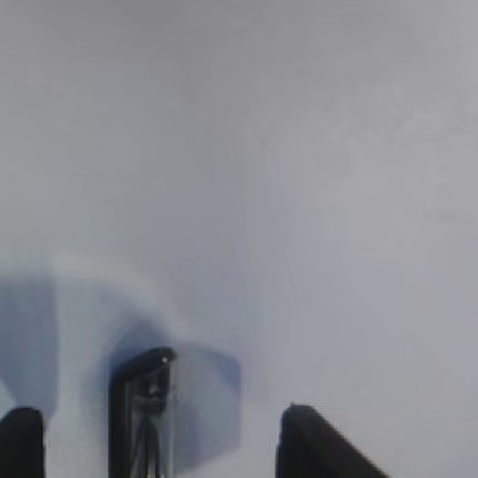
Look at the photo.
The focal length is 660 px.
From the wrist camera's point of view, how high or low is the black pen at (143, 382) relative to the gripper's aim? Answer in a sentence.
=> In end-effector coordinates, the vertical delta from the gripper's pointing axis to the black pen is 1.3 cm up.
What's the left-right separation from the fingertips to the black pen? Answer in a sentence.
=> With respect to the gripper tips, the lateral displacement of the black pen is 0.3 cm left.
